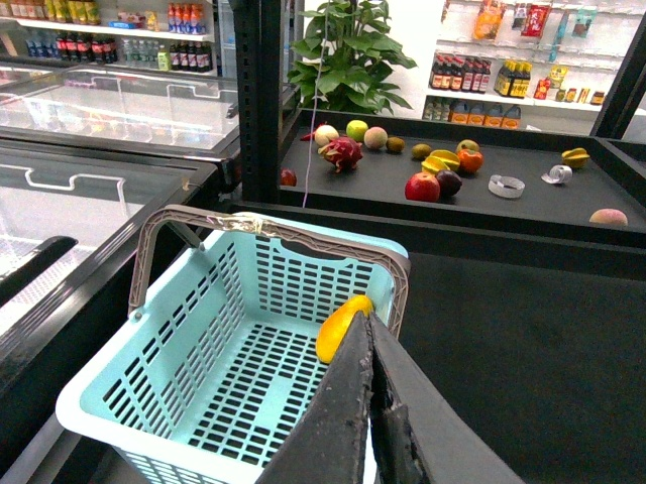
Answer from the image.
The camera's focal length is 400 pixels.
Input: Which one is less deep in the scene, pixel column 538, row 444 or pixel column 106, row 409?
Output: pixel column 106, row 409
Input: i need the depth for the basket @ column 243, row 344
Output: 66.5 cm
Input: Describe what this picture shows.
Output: A dark pointed gripper reaches into a pale mint basket holding a yellow item, with fruit on a black counter and shelves of bottles and drinks behind.
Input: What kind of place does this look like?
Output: A grocery store or supermarket
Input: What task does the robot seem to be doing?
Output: Moving a yellow item into or out of a basket
